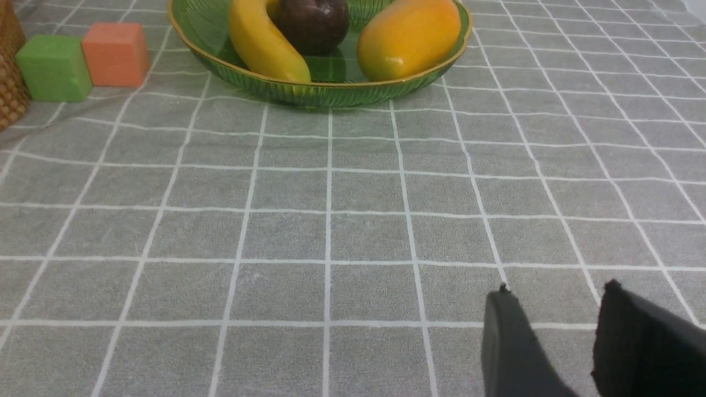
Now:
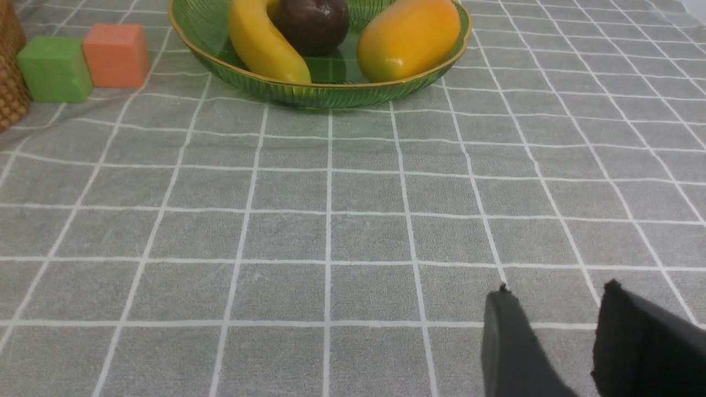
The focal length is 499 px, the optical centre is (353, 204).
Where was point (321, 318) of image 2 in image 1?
[320, 318]
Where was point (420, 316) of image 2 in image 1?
[420, 316]
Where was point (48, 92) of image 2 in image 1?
[48, 91]
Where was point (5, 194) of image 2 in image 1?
[4, 194]
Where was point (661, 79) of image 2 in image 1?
[662, 78]
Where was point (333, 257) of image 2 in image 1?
[333, 256]
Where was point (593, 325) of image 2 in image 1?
[594, 325]
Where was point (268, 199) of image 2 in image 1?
[268, 199]
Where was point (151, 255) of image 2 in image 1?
[150, 254]
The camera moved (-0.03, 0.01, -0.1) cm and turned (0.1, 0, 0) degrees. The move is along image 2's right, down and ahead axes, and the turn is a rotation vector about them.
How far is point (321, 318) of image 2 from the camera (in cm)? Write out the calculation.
Match in image 1: (320, 318)
Lens distortion: small
With the camera's turn undone = (320, 318) rotated by (-0.1, 0, 0) degrees = (320, 319)
Parallax in x = 320 - 321 = -1 px, too small to triangulate
Depth by eye ≈ 25.1 cm
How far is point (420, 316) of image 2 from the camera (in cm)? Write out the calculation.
Match in image 1: (420, 316)
Lens distortion: small
With the camera's turn undone = (420, 316) rotated by (-0.1, 0, 0) degrees = (420, 317)
Parallax in y = 317 - 316 = 1 px, too small to triangulate
Depth by eye ≈ 25.6 cm
